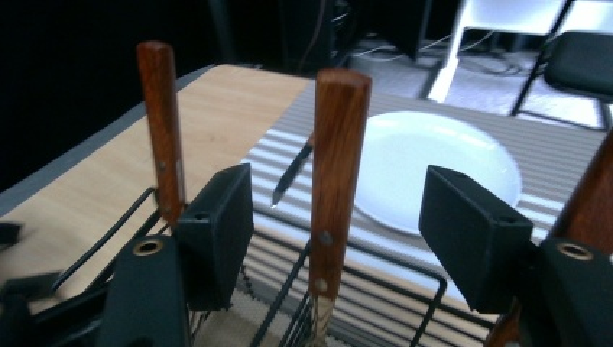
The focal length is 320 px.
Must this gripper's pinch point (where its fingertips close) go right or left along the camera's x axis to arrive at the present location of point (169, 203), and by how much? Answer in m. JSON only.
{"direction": "left", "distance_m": 0.084}

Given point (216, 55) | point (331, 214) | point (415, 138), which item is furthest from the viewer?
point (216, 55)

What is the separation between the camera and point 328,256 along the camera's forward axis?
12.4 cm

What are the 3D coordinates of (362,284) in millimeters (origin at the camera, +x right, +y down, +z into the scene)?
(49, 98, 276)

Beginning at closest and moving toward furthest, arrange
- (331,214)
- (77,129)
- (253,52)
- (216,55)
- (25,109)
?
(331,214) → (25,109) → (77,129) → (216,55) → (253,52)

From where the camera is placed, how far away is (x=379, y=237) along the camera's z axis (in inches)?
12.18

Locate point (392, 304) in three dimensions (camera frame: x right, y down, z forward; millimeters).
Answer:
(72, 110, 262)

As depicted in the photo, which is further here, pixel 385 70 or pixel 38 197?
pixel 385 70

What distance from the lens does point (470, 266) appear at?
0.077 meters

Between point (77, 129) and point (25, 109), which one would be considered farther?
point (77, 129)

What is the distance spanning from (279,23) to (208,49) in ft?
1.254

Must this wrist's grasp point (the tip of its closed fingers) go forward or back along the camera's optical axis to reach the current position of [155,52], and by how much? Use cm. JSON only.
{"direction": "forward", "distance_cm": 2.9}

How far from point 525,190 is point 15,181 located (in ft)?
4.822

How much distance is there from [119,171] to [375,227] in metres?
0.325

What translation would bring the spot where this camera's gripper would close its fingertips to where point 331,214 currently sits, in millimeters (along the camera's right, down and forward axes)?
(0, 8, 1)

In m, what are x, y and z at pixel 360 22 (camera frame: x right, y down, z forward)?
(0.337, -0.928, 1.927)

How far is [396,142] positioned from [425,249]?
0.507ft

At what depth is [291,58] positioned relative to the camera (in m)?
1.620

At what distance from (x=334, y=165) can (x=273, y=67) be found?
1.657m

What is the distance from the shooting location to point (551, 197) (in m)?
0.332

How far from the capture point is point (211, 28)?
53.55 inches

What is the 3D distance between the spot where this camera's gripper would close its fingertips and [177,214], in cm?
10.5

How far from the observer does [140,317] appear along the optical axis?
0.159ft

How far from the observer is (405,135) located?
1.355ft

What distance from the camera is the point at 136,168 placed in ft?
1.322

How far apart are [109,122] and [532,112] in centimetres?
178.2
